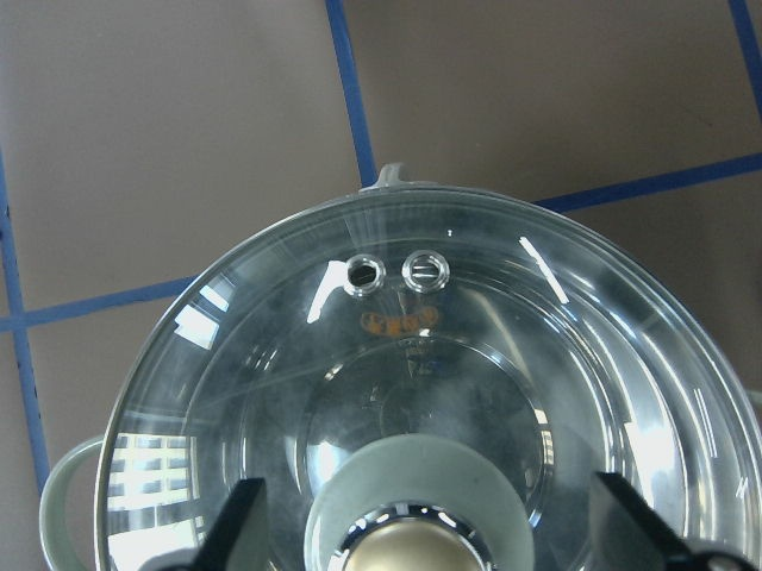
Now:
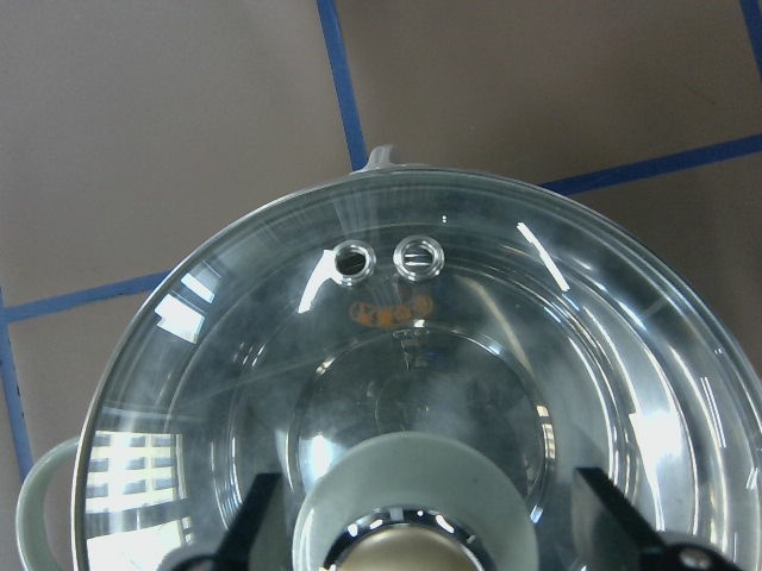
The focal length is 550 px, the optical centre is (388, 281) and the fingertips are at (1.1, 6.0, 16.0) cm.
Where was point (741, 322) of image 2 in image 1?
[731, 338]
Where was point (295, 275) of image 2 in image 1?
[310, 285]
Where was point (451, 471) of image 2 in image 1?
[454, 471]
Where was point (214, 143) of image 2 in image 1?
[230, 157]
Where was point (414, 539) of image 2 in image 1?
[419, 532]
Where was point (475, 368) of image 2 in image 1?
[477, 376]
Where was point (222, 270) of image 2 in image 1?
[238, 281]
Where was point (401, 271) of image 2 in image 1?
[409, 284]
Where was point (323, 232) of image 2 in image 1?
[335, 246]
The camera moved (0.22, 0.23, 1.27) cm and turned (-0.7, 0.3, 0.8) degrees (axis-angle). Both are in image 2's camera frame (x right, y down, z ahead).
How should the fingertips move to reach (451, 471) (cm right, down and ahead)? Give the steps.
Same point in image 1: (454, 471)
Lens distortion: small
Without the rotation = (454, 471) rotated by (0.7, -0.3, -0.8) degrees = (453, 462)
Parallax in y = 462 − 471 = -9 px, too small to triangulate
Depth by eye ≈ 15.0 cm
Right of the camera = (x − centre x) × depth ÷ focal length = (451 − 388) × 15.0 ÷ 550 = 1.7 cm
Down from the camera = (y − centre y) × depth ÷ focal length = (471 − 281) × 15.0 ÷ 550 = 5.2 cm
From the fingertips = (right, down, depth) − fingertips = (1.7, 5.2, 15.0) − (1.1, 6.0, 16.0) = (0.6, -0.8, -1.0) cm
Would closing now pinch that exact spot? yes
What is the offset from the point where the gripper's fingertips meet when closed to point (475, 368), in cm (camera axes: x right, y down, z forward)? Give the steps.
Same point in image 1: (477, 376)
Lens distortion: small
Without the rotation = (477, 376) rotated by (0.7, -0.3, -0.8) degrees = (475, 368)
Parallax in x = 475 − 475 = 0 px, too small to triangulate
Depth by eye ≈ 23.2 cm
Right of the camera = (x − centre x) × depth ÷ focal length = (475 − 388) × 23.2 ÷ 550 = 3.7 cm
Down from the camera = (y − centre y) × depth ÷ focal length = (368 − 281) × 23.2 ÷ 550 = 3.7 cm
From the fingertips = (right, down, depth) − fingertips = (3.7, 3.7, 23.2) − (1.1, 6.0, 16.0) = (2.6, -2.3, 7.2) cm
Would closing now pinch that exact spot? no
